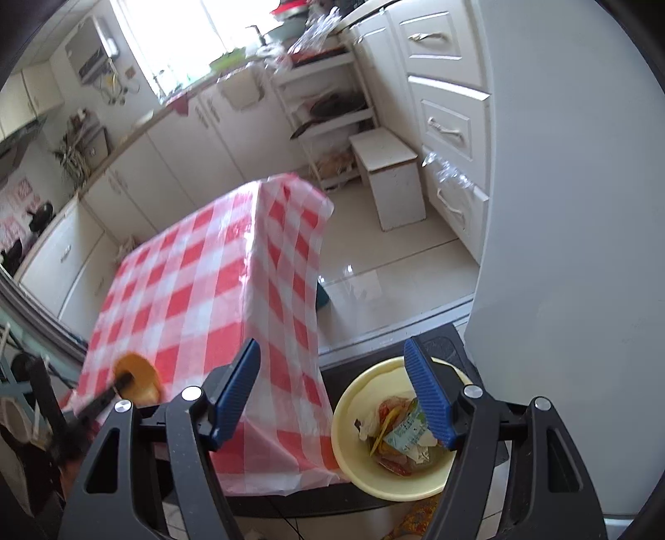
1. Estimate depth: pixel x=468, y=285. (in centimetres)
Roughly 67 cm
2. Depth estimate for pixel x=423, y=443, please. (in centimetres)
Roughly 41 cm
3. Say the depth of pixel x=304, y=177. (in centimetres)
Roughly 129 cm
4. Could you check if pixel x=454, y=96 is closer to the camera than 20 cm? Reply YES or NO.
NO
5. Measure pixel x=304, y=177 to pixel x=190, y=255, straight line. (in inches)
Roughly 40 in
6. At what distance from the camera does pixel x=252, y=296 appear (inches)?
Roughly 12 in
